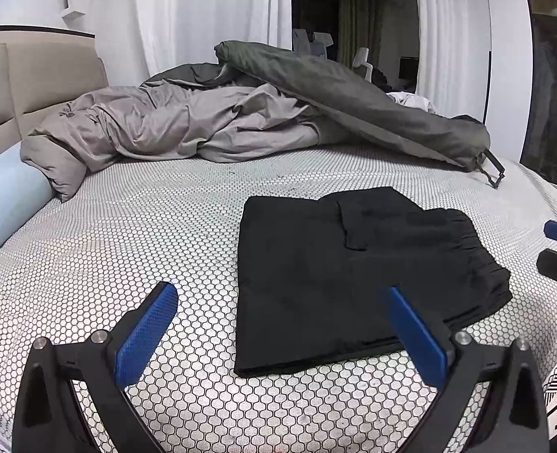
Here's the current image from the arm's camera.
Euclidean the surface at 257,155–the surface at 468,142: 67cm
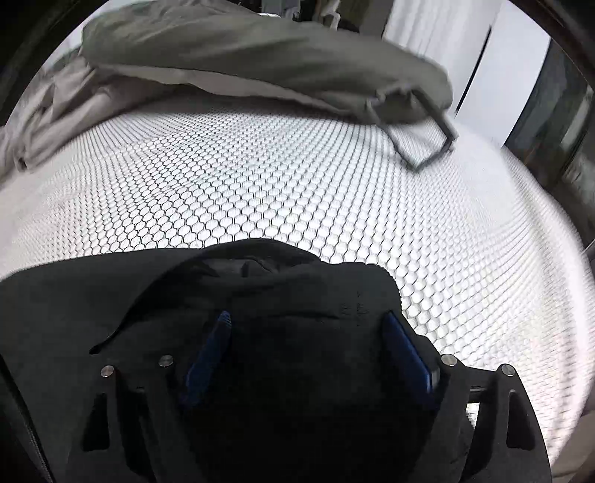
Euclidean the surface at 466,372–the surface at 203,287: 14cm
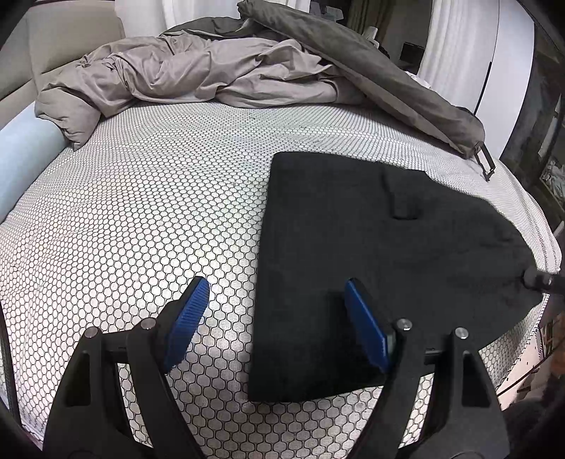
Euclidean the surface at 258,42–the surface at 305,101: 23cm
